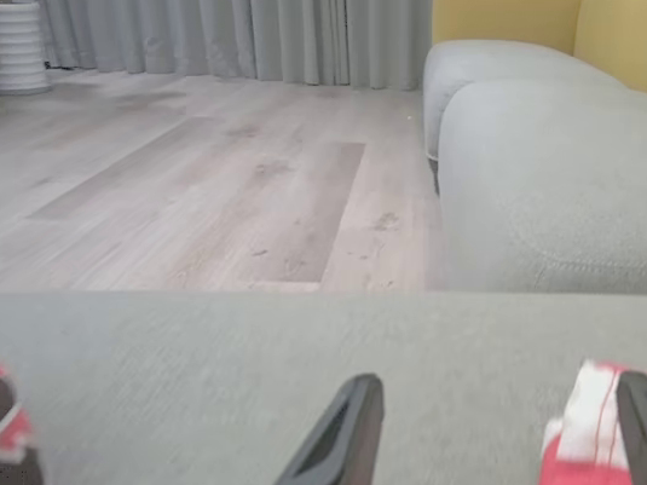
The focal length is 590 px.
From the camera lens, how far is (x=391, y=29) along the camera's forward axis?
353.2 cm

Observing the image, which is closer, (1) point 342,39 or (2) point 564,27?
(2) point 564,27

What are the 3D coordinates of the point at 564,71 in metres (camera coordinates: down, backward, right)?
(-0.463, -1.555, 0.629)

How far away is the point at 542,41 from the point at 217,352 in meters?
2.624

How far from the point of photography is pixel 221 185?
186.6 centimetres

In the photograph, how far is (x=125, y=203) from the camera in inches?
68.00

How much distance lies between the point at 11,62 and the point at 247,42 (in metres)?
1.148

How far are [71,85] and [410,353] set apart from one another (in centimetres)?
338.1

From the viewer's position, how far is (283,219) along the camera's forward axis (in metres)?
1.596

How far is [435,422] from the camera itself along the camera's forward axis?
0.789ft

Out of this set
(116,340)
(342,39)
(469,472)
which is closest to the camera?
(469,472)

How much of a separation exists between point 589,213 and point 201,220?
3.832 ft

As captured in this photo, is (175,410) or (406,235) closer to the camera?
(175,410)

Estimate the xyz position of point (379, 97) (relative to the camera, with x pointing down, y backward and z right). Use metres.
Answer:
(-0.758, -3.323, 0.306)

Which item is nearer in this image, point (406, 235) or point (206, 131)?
point (406, 235)

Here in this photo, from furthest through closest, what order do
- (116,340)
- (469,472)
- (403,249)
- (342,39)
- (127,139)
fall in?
(342,39) > (127,139) > (403,249) > (116,340) > (469,472)

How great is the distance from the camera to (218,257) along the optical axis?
4.562 feet

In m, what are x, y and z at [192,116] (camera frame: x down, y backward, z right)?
(-0.492, -2.740, -0.496)

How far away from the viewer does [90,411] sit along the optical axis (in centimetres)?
27.7

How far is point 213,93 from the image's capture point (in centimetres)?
323.6

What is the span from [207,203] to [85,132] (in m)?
0.960

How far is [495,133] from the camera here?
933mm

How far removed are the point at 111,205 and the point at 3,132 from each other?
96.8 centimetres
